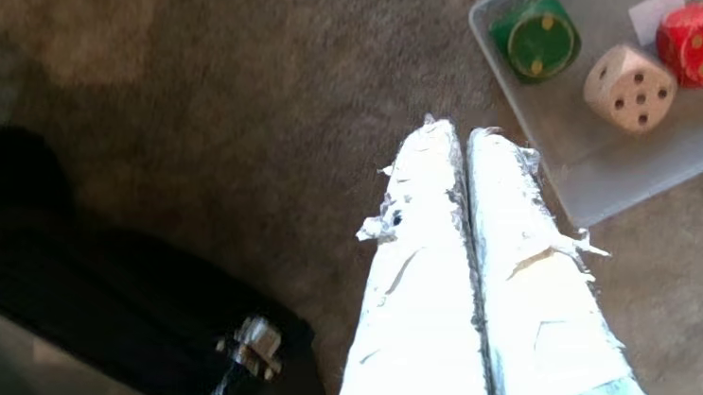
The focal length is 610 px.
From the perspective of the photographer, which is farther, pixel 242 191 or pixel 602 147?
pixel 242 191

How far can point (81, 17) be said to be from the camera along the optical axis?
1.603 feet

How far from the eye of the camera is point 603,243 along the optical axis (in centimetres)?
51.7

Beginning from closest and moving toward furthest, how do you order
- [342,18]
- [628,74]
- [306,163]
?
[628,74] < [342,18] < [306,163]

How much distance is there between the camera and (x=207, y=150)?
521 millimetres

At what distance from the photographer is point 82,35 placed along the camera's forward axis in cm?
49.4

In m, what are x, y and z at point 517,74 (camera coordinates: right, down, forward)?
(0.115, -0.086, 0.414)

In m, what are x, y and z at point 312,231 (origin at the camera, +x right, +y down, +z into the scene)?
(-0.032, 0.029, 0.540)

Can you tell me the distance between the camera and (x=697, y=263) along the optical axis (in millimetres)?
516

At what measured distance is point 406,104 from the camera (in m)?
0.48

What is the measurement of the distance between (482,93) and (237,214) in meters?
0.23

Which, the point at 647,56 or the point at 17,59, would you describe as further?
the point at 17,59

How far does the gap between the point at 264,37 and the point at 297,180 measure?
12.1 centimetres

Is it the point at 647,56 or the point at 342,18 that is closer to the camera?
the point at 647,56

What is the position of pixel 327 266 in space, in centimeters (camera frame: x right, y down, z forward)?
(-2.0, 6.1, 55.3)

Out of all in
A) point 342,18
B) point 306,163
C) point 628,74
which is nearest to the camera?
point 628,74

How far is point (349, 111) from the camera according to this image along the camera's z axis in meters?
0.49

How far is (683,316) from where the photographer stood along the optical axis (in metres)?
0.54

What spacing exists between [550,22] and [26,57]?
0.41m

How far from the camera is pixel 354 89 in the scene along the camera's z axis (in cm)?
48.5

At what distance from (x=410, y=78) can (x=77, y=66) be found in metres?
0.27

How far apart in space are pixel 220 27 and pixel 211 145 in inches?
3.86
